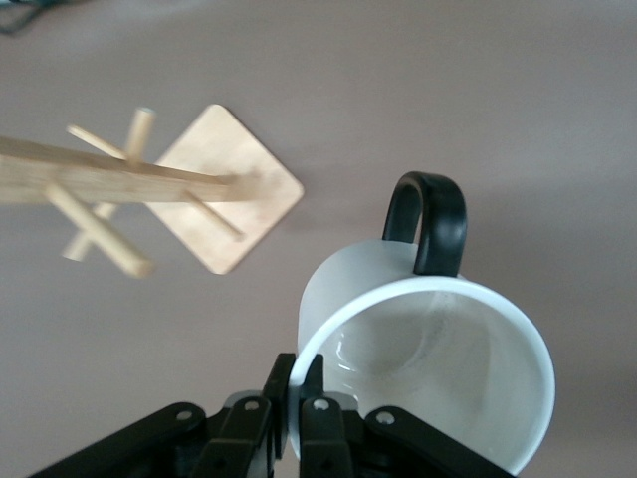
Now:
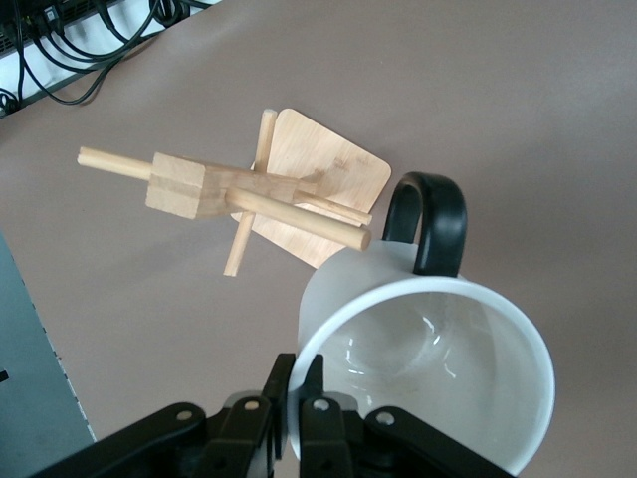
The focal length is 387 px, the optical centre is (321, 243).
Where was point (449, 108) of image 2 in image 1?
[370, 147]
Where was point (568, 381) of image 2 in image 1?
hidden
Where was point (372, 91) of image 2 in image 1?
[304, 111]
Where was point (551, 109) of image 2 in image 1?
[461, 174]
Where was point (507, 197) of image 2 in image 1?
hidden
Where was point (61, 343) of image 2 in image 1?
out of view
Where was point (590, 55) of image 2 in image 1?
[504, 136]
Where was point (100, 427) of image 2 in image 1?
out of view
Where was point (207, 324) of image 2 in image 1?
[90, 295]
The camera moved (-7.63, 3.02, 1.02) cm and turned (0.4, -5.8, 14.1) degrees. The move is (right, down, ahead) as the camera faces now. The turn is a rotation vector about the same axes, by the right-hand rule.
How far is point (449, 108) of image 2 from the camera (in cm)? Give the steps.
In image 1: (370, 147)
Lens distortion: small
With the camera's turn undone = (370, 147) rotated by (-0.4, 5.8, -14.1) degrees = (385, 134)
Disparity in x = 385 - 449 = -64 px
Pixels from centre = 385 - 321 = 64 px
Depth = (focal length * move right - pixels from centre * move ahead) / disparity = (387 * (-7.63) - 64 * 1.02) / (-64) = (-2952.81 - 65.28) / (-64) = -3018.09 / (-64) = 47.2 cm
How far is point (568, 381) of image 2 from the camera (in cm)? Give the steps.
In image 1: hidden, so can't triangulate
Depth by eye ~ 48.6 cm
